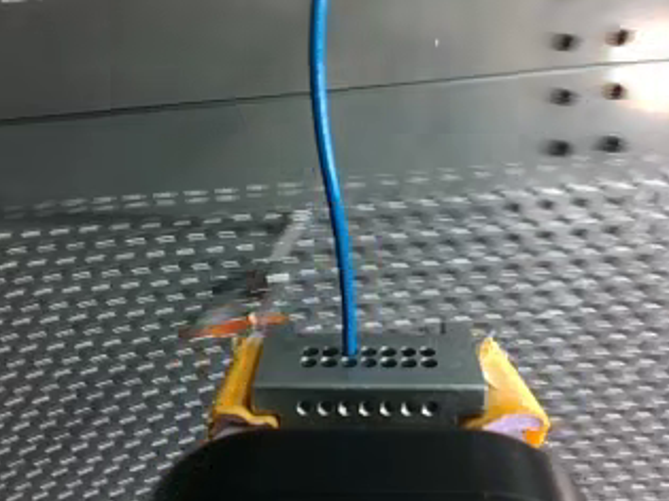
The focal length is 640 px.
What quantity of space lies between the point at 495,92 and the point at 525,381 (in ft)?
0.634

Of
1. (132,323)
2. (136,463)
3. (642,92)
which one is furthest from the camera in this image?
(136,463)

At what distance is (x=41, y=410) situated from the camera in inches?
18.35

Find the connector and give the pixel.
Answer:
[370,385]

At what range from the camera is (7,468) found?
0.483 m

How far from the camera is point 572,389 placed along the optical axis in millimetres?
429

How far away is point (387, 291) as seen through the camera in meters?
0.419

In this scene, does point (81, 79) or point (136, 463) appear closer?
point (81, 79)

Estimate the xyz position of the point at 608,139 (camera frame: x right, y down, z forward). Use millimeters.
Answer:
(164, -67, 379)

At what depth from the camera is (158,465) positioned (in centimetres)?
47.2

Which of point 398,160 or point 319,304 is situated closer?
point 398,160

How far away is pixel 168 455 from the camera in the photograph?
0.469 meters

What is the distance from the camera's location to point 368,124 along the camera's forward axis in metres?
0.390

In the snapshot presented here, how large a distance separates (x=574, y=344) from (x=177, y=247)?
27.1 cm

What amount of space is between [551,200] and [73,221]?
0.305 m

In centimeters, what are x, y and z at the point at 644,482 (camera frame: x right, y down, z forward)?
(22.2, 16.7, 44.7)

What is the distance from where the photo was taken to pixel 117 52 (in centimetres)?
39.0

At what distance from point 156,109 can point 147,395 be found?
7.83 inches
